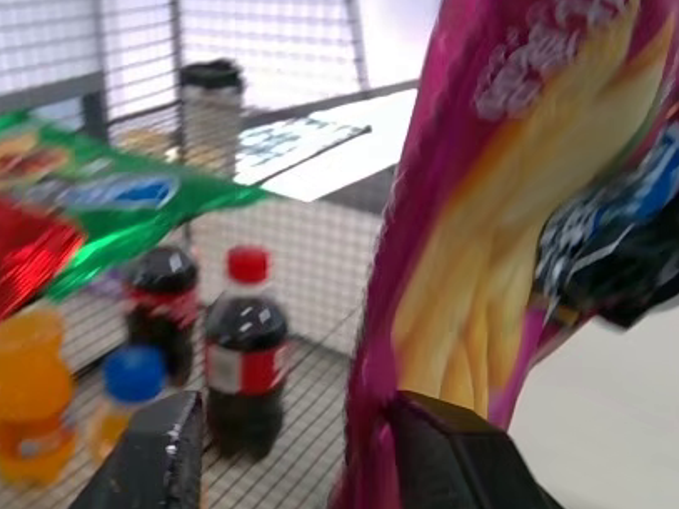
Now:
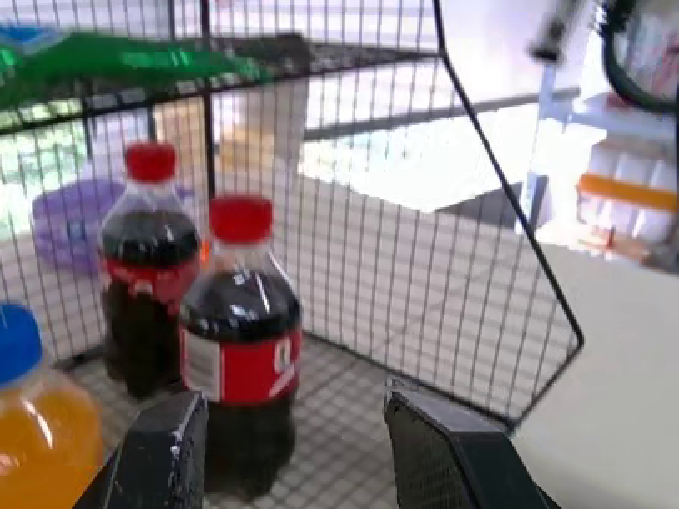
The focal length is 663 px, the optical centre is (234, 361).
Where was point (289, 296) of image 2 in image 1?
[281, 315]
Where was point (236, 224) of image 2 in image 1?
[246, 270]
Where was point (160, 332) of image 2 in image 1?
[173, 342]
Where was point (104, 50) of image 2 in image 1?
[198, 196]
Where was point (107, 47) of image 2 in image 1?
[198, 193]
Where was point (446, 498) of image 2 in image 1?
on the gripper
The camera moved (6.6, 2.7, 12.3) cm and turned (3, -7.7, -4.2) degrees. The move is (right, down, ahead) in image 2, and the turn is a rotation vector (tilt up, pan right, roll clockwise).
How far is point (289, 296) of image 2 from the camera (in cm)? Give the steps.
Same point in image 1: (281, 315)
Lens distortion: small
With the camera's turn undone = (281, 315) rotated by (-3, 7.7, 4.2) degrees = (374, 356)
Shift in x = 374 - 289 = 85 px
Pixels from centre = 374 - 234 = 140 px
Depth = (focal length × move right - pixels from centre × move ahead) / shift = (663 × 6.6 - 140 × 12.3) / 85 = (4375.8 - 1722) / 85 = 2653.8 / 85 = 31.2 cm
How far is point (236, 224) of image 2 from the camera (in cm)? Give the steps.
Same point in image 1: (246, 270)
Lens distortion: small
With the camera's turn undone = (246, 270) rotated by (-3, 7.7, 4.2) degrees = (341, 309)
Shift in x = 341 - 236 = 105 px
Pixels from centre = 341 - 234 = 107 px
Depth = (focal length × move right - pixels from centre × move ahead) / shift = (663 × 6.6 - 107 × 12.3) / 105 = (4375.8 - 1316.1) / 105 = 3059.7 / 105 = 29.1 cm
